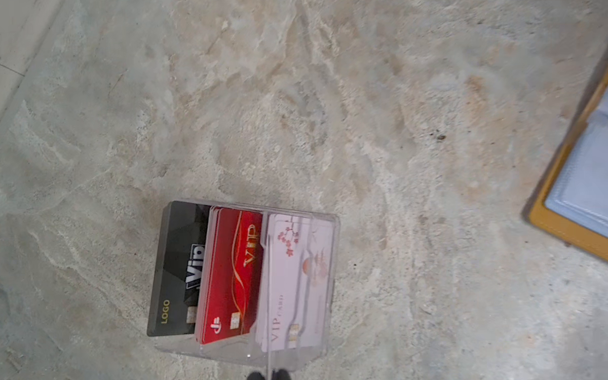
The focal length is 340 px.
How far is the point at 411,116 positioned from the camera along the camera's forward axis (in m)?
0.284

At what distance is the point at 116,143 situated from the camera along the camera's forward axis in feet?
1.046

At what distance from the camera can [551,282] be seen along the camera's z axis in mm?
260

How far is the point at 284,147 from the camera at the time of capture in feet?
0.969

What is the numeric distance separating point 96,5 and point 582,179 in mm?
452

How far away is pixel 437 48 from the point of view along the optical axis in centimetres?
28.6

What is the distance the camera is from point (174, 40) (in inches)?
12.60

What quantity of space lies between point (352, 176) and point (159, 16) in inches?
9.47

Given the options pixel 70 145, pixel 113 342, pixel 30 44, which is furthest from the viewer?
pixel 30 44

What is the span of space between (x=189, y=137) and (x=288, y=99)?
9.8 cm

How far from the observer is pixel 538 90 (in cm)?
27.3

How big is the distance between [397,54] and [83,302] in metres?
0.356

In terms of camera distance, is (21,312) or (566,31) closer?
(566,31)

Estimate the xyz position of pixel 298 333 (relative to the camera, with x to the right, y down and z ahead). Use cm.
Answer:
(-0.6, 9.8, 24.5)

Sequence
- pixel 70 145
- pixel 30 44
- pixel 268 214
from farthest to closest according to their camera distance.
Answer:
1. pixel 30 44
2. pixel 70 145
3. pixel 268 214

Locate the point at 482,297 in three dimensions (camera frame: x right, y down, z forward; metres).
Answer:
(0.129, 0.074, 0.265)

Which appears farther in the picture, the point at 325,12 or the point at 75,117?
the point at 75,117

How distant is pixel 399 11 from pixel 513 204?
16.7 cm

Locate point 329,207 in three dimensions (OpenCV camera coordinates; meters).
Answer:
(0.019, 0.014, 0.286)

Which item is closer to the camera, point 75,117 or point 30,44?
point 75,117

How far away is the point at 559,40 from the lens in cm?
27.5

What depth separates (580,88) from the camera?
10.63 inches

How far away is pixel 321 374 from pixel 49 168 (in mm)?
327
